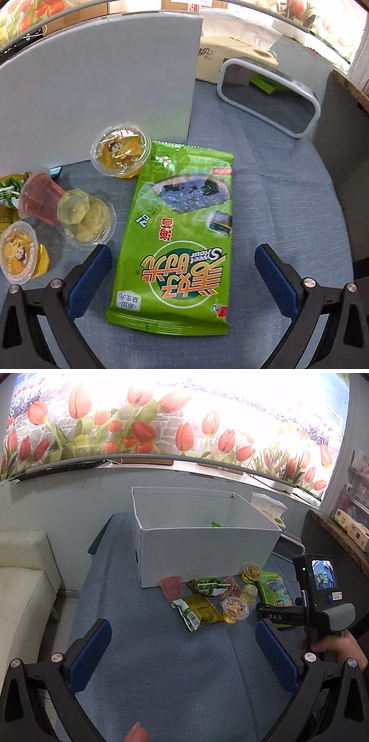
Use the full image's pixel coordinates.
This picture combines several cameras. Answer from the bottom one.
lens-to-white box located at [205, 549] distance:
0.291 m.
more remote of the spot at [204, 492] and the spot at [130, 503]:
The spot at [130, 503].
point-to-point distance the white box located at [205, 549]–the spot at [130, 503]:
0.436 m.
